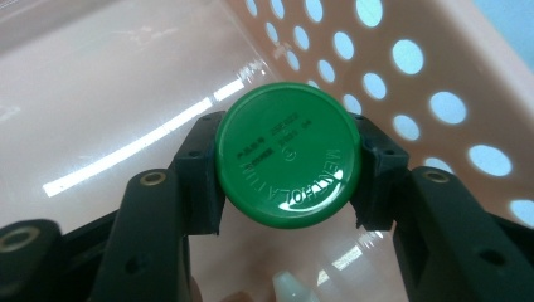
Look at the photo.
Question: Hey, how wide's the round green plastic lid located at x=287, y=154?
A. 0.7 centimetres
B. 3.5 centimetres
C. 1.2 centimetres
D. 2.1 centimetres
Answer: B. 3.5 centimetres

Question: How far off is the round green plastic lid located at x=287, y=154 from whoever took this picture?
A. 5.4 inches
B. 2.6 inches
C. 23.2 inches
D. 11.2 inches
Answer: B. 2.6 inches

